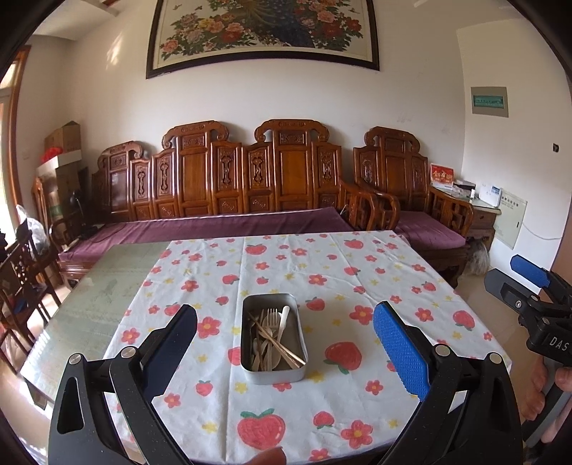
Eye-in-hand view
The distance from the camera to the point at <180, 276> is 654mm.
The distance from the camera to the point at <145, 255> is 765mm.
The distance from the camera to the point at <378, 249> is 802mm.
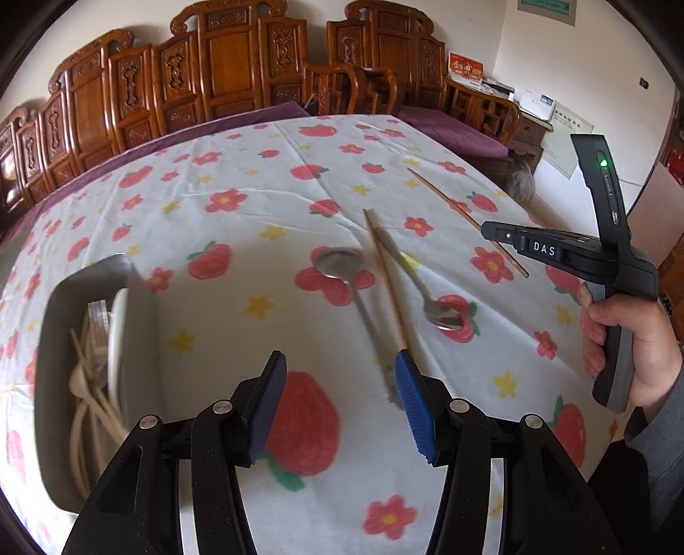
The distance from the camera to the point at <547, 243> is 143mm.
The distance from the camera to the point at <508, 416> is 164mm.
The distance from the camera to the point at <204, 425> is 64mm.
